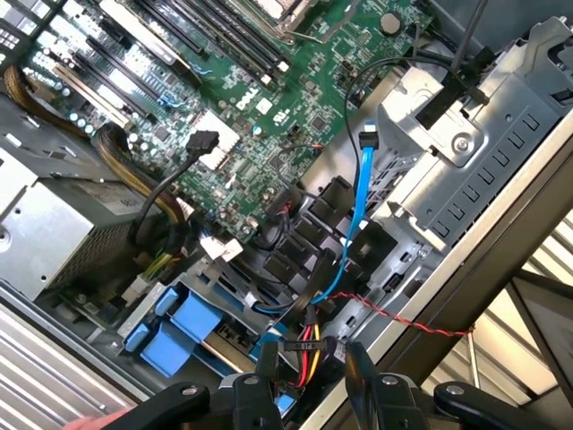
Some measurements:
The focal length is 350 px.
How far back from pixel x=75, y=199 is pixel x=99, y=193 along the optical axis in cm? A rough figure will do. 4 cm
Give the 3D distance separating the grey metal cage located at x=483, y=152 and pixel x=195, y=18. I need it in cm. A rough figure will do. 29 cm
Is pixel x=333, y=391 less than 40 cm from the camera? Yep
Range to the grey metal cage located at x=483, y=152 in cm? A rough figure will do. 29 cm
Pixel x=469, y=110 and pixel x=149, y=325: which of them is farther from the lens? Pixel x=469, y=110
